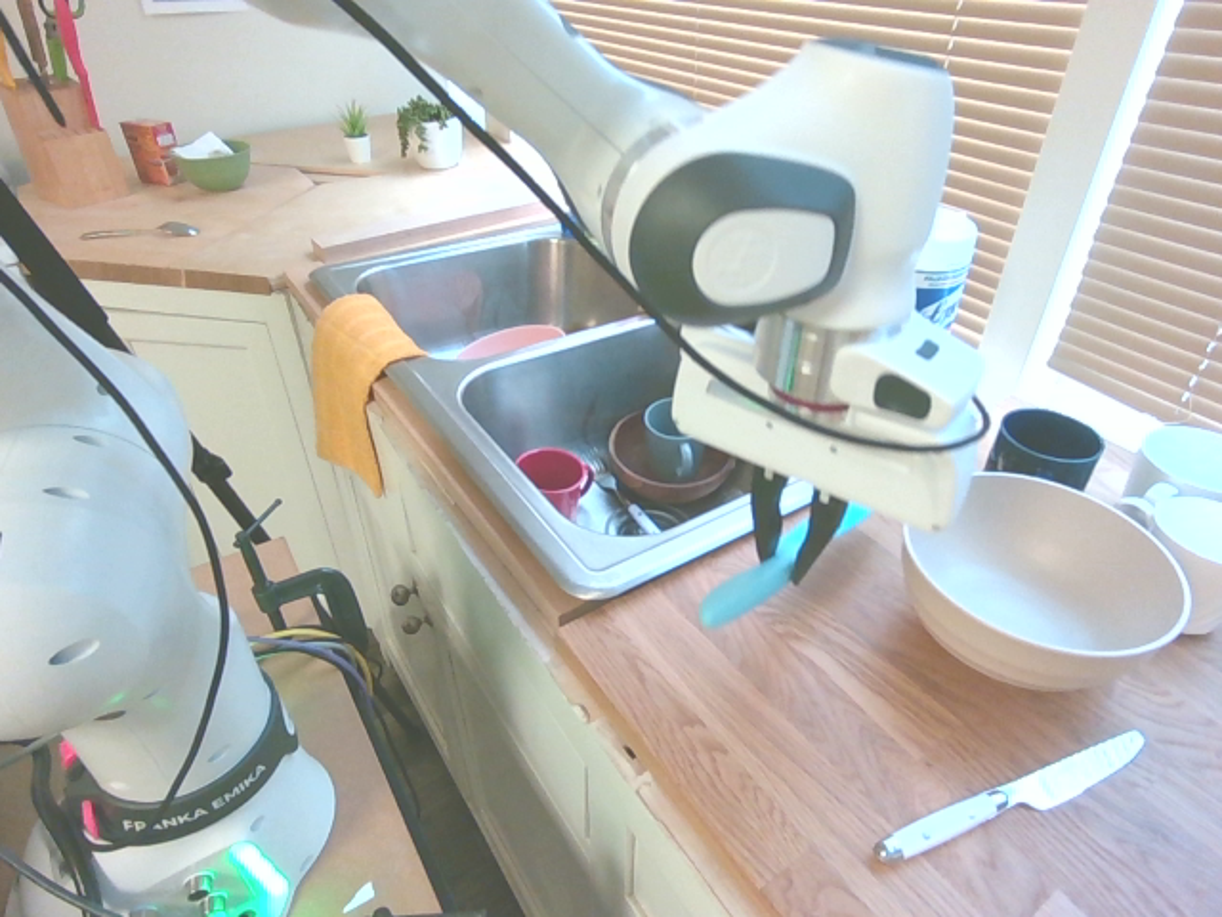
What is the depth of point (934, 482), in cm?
42.9
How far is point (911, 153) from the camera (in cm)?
35.2
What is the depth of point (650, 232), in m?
0.341
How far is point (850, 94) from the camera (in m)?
0.338
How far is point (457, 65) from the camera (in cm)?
37.5
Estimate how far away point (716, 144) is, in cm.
33.5
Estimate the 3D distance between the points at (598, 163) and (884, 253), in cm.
15.4
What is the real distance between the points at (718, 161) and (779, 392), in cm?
16.6
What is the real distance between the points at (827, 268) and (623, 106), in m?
0.148
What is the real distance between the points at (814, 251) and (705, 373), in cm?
15.9
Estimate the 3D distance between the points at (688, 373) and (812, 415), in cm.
9.0
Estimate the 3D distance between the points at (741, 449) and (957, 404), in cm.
15.2
